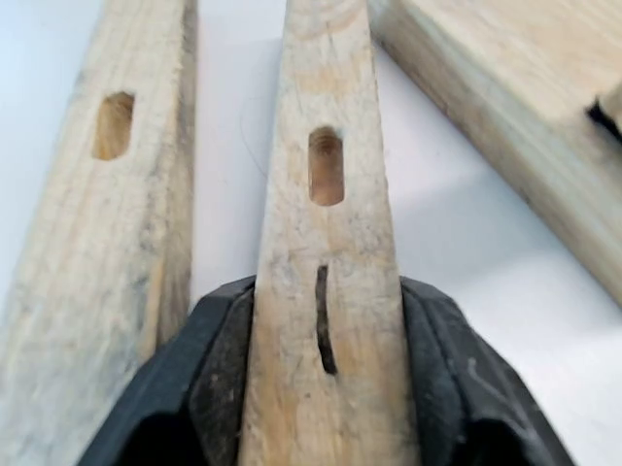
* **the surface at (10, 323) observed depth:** 0.074 m
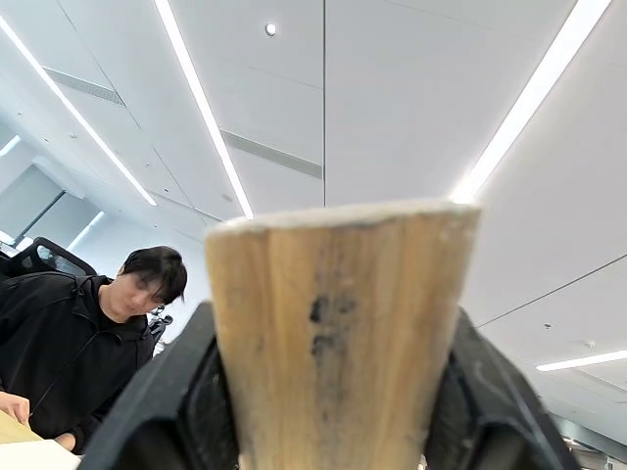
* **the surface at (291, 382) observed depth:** 0.062 m
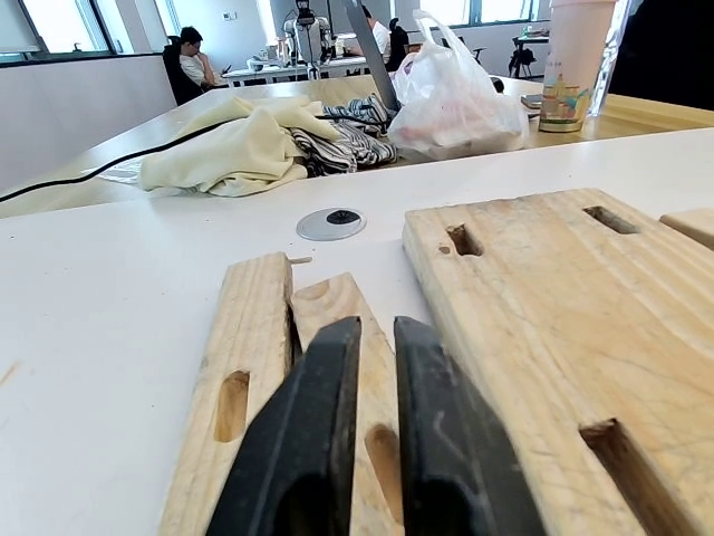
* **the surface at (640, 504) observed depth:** 0.094 m
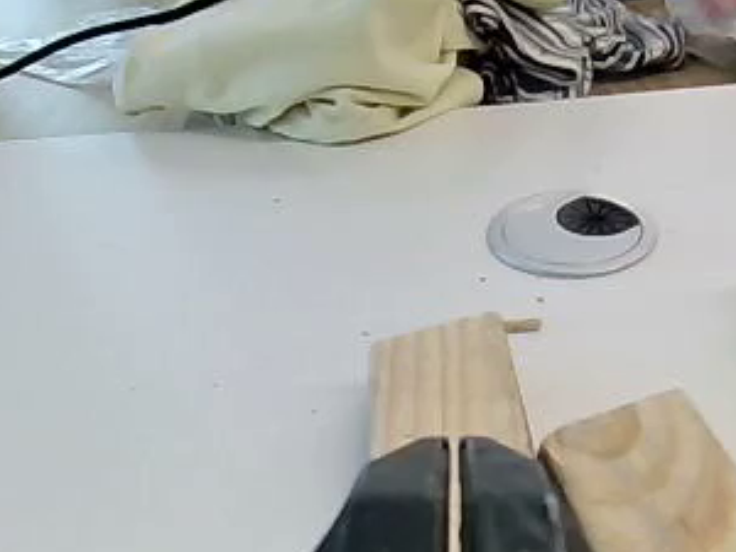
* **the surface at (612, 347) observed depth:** 0.208 m
